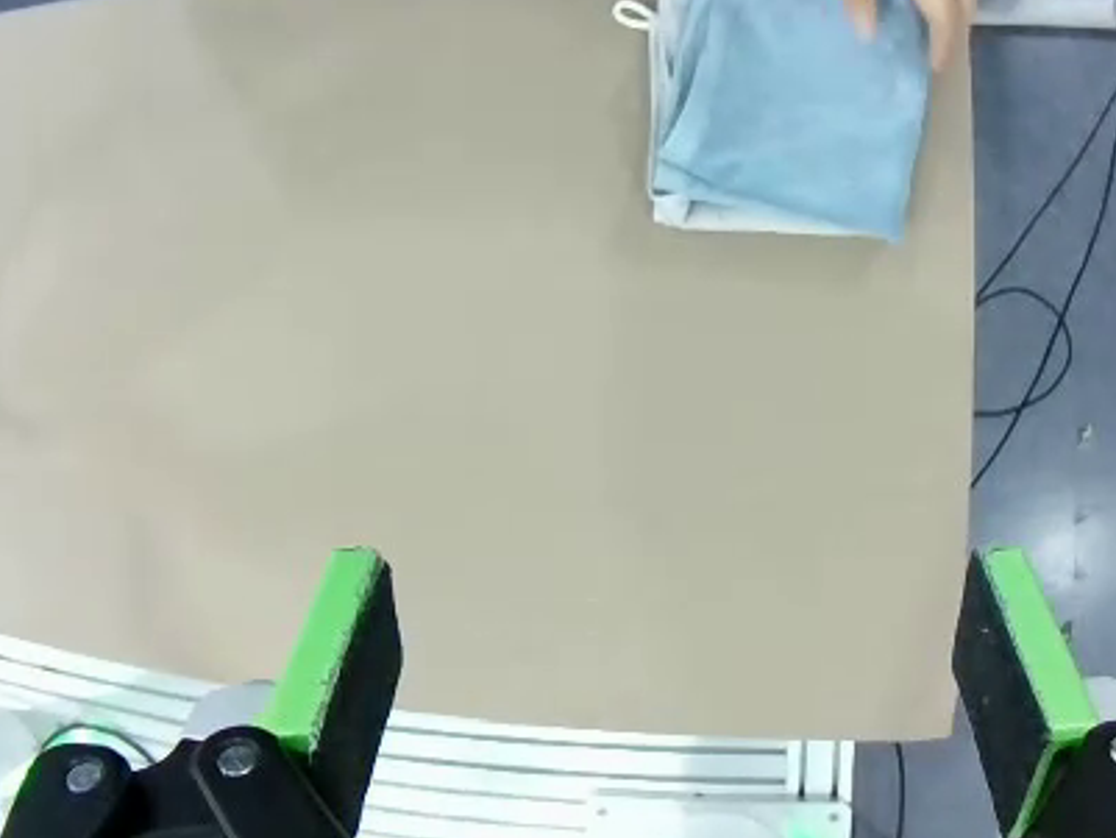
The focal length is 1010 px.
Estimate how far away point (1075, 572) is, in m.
1.536
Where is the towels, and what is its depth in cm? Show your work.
Location: (788, 118)
Edges: (651, 86), (929, 102)
Size in pixels = √((929 − 651)² + (102 − 86)²) = 278 px
True size ≈ 20.2 cm
Distance from the camera = focal length × true size ÷ size in pixels = 1010 × 20.2 ÷ 278 = 73.4 cm
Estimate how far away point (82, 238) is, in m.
0.790
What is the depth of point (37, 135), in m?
0.800
